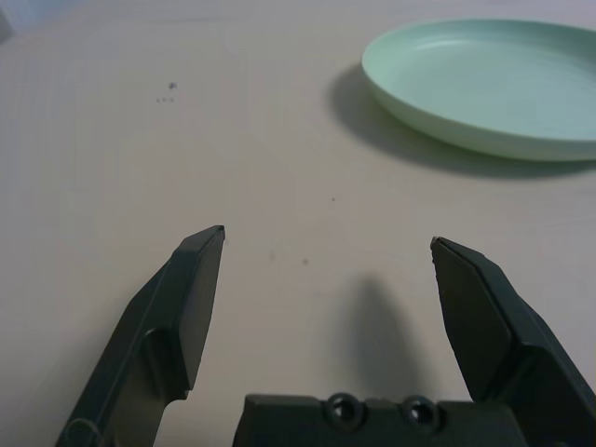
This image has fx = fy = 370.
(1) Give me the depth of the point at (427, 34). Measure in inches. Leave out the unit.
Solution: 12
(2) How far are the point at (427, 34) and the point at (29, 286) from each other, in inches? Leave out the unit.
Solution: 13
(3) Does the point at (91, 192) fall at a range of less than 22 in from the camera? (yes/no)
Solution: Yes
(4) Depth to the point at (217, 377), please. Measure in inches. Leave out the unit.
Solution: 6
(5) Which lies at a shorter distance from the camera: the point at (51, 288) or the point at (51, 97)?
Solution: point at (51, 288)
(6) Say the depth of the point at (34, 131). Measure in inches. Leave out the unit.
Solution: 11
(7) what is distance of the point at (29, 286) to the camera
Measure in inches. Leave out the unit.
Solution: 7
